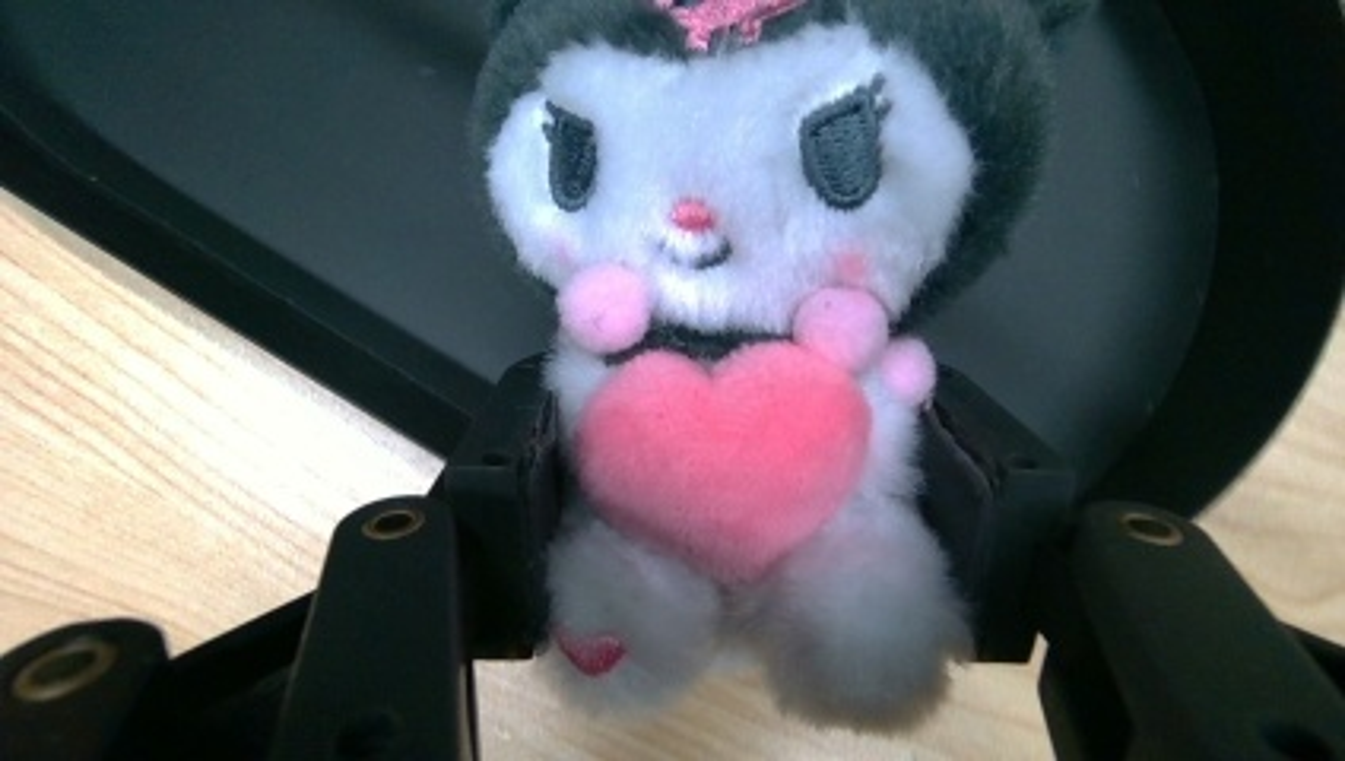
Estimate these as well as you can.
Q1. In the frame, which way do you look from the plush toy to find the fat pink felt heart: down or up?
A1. down

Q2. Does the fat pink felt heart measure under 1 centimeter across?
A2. no

